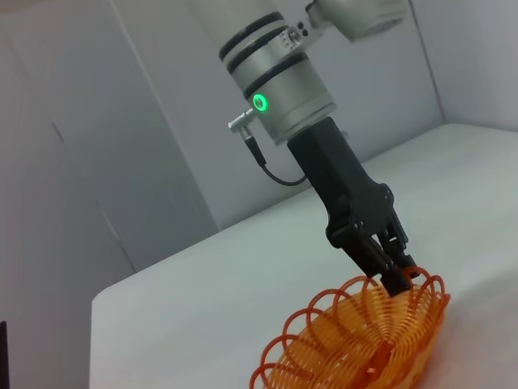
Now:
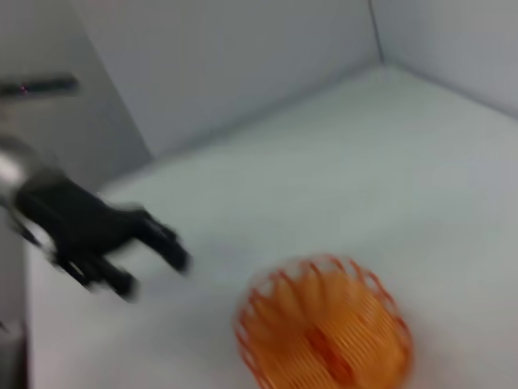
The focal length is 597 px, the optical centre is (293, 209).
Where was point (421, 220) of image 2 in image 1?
[511, 241]
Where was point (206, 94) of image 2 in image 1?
[271, 162]
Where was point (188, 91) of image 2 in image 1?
[254, 159]
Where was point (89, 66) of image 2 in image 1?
[160, 161]
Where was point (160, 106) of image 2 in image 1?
[227, 174]
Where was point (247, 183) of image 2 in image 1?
[315, 235]
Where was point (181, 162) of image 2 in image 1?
[247, 228]
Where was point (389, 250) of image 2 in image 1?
[478, 271]
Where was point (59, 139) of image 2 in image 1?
[129, 232]
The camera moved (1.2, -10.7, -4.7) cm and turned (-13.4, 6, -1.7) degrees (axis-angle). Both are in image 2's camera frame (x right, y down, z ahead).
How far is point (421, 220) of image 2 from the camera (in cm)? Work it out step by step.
In image 1: (511, 241)
Lens distortion: small
With the camera's turn undone = (511, 241) rotated by (13.4, -6, 1.7) degrees = (446, 107)
Parallax in y = 107 − 220 = -113 px
Pixels from centre = 107 − 209 = -102 px
Depth = (focal length × move down − pixels from centre × move ahead) ÷ parallax = (597 × (-10.7) − (-102) × (-4.7)) ÷ (-113) = (-6387.9 − 479.4) ÷ (-113) = -6867.3 ÷ (-113) = 60.8 cm
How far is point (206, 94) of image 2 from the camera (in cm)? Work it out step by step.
In image 1: (271, 162)
Lens distortion: small
With the camera's turn undone = (271, 162) rotated by (13.4, -6, 1.7) degrees = (209, 13)
Parallax in y = 13 − 94 = -81 px
Pixels from centre = 13 − 209 = -196 px
Depth = (focal length × move down − pixels from centre × move ahead) ÷ parallax = (597 × (-10.7) − (-196) × (-4.7)) ÷ (-81) = (-6387.9 − 921.2) ÷ (-81) = -7309.1 ÷ (-81) = 90.2 cm
